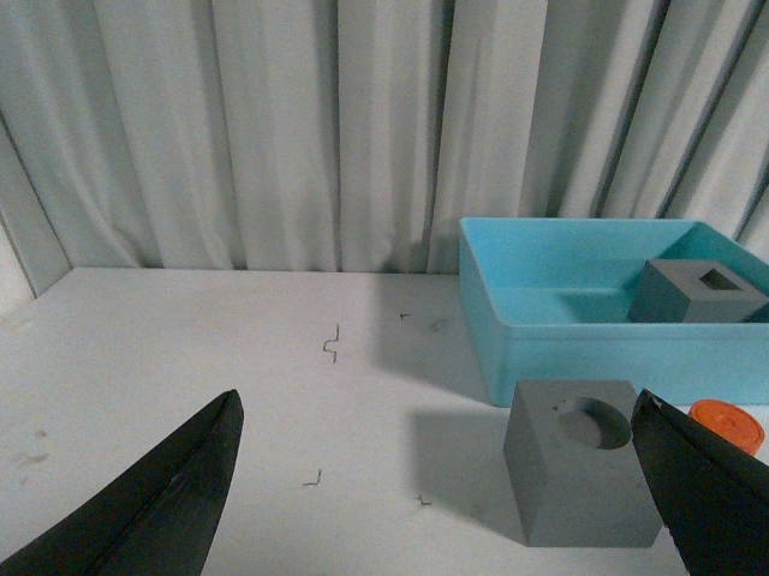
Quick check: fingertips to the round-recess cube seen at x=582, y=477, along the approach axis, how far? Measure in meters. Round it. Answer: approximately 0.12 m
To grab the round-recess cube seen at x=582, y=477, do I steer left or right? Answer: right
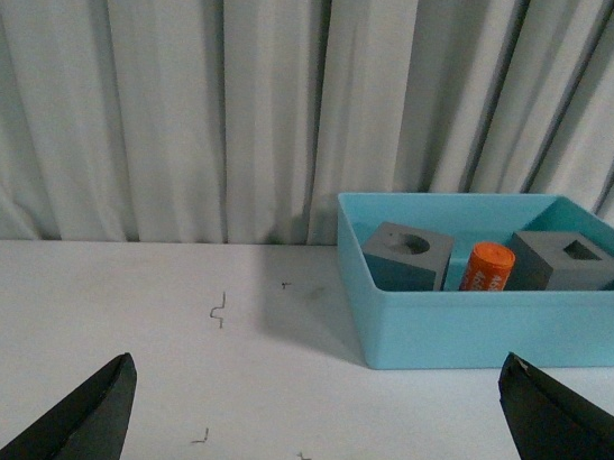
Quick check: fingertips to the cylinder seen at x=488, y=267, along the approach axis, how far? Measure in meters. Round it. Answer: approximately 0.32 m
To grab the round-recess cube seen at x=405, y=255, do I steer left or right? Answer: right
